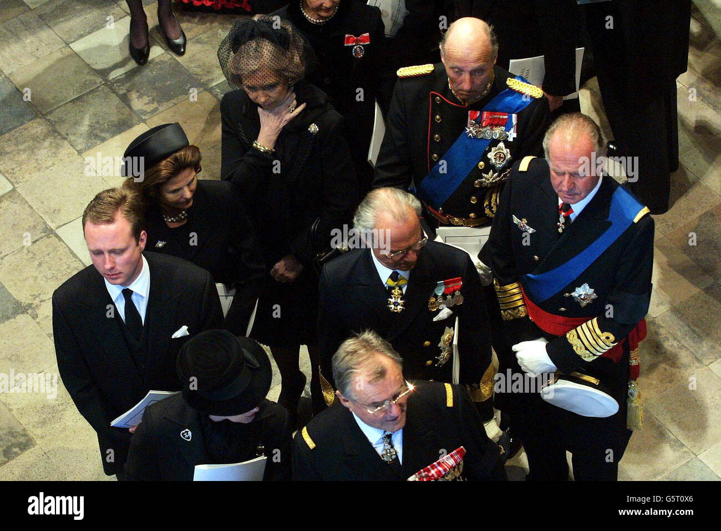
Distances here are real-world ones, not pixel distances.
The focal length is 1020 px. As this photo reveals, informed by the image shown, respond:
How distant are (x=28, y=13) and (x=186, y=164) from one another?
143 inches

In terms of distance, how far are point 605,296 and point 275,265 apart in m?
1.61

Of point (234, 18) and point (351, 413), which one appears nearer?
point (351, 413)

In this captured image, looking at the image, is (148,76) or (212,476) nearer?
(212,476)

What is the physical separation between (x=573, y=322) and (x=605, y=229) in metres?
0.47

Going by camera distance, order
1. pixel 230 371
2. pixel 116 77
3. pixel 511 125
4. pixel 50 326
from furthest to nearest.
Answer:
pixel 116 77 > pixel 50 326 > pixel 511 125 > pixel 230 371

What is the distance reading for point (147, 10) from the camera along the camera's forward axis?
705cm

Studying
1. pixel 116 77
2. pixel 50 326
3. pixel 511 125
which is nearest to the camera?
pixel 511 125

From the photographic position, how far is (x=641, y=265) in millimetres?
3920

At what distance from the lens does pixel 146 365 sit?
4.00 metres

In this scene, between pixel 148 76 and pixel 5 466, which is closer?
pixel 5 466

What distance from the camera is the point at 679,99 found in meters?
6.44

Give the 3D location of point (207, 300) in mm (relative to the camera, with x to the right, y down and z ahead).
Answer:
(-610, 138, 4047)

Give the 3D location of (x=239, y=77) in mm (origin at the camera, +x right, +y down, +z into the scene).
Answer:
(-527, -820, 4438)

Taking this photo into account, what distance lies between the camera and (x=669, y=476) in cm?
494

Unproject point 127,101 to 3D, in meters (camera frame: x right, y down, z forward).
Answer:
(-1.52, -1.07, 6.63)

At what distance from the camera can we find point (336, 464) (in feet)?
11.7

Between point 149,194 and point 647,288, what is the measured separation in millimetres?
2017

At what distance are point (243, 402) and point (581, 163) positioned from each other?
1517 millimetres

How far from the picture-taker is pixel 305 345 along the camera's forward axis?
17.3 ft

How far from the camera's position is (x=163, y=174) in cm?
410

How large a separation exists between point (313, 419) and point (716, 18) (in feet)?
13.2

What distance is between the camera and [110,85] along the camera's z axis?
264 inches
